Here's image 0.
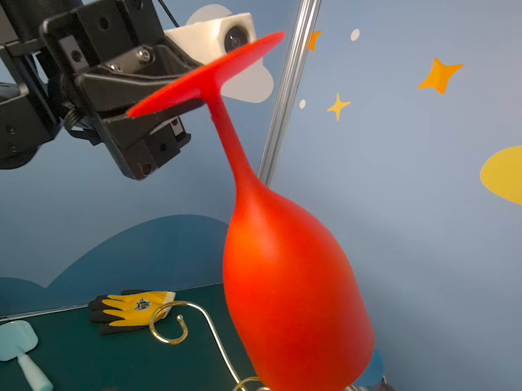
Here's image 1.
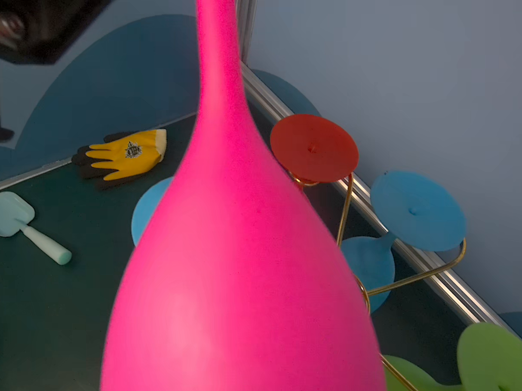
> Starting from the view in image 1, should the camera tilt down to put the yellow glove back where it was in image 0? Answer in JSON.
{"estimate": "no"}
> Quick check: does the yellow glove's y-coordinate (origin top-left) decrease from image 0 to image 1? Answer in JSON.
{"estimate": "yes"}
